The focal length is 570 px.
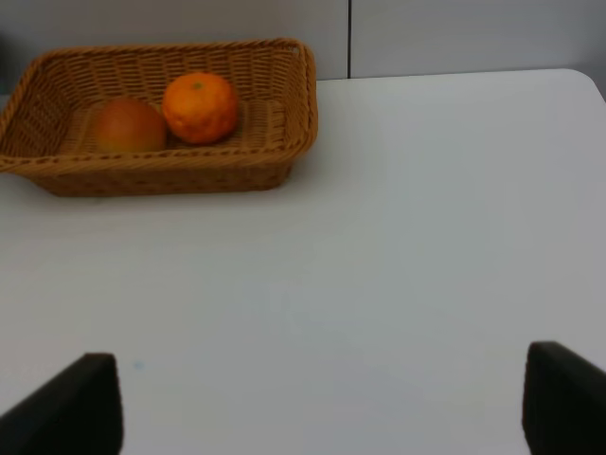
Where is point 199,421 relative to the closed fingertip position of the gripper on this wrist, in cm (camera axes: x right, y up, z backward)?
(-7.6, -10.2, -28.2)

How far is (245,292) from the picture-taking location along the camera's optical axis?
0.474 m

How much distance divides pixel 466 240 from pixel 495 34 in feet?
0.879

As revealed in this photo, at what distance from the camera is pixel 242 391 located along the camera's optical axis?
41.4 cm

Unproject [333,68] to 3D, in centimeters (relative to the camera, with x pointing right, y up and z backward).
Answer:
(3.8, 18.8, -66.2)

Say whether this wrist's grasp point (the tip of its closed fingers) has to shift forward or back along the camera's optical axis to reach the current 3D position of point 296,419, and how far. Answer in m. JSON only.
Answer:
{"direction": "forward", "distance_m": 0.277}

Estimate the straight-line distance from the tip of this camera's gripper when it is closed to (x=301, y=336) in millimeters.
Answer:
326

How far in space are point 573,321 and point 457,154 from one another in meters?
0.207

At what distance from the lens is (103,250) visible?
0.516m

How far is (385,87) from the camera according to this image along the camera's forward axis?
661 millimetres

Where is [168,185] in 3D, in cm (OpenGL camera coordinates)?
(-12.5, 4.3, -53.7)

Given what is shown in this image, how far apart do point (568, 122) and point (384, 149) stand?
0.192 metres

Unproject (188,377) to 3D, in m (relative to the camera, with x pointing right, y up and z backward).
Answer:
(-0.083, -0.108, -0.424)

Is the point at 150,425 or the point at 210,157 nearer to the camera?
the point at 150,425

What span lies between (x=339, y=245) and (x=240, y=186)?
0.374 feet

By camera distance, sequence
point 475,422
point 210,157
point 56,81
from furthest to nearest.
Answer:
point 56,81
point 210,157
point 475,422

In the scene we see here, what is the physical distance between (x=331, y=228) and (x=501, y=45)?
307 millimetres

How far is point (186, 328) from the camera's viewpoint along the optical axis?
0.454 metres

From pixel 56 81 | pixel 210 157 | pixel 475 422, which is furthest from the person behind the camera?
pixel 56 81

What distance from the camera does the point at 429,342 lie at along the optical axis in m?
0.431

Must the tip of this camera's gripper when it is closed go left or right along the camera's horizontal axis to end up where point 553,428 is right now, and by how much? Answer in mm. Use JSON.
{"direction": "right", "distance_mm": 42}

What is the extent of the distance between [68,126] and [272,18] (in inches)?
9.81

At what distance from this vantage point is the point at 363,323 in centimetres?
44.6

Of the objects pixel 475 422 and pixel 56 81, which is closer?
pixel 475 422

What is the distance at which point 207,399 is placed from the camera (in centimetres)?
41.1

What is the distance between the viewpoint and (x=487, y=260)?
18.90 inches

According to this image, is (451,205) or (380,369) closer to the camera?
(380,369)
